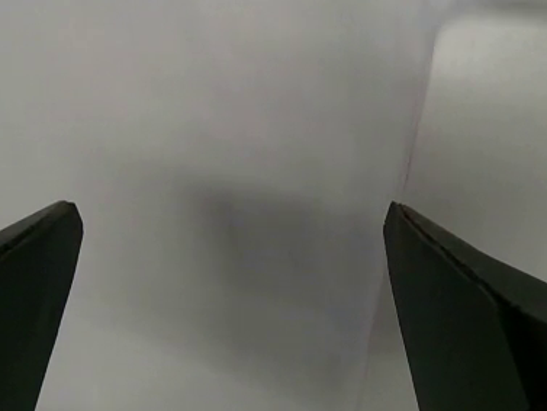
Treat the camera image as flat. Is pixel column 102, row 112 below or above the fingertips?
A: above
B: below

A: above

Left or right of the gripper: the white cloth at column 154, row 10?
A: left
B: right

A: left

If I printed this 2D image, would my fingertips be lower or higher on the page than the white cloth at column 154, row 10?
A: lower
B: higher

A: lower

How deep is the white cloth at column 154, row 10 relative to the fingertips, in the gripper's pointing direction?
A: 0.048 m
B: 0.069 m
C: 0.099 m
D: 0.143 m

C: 0.099 m

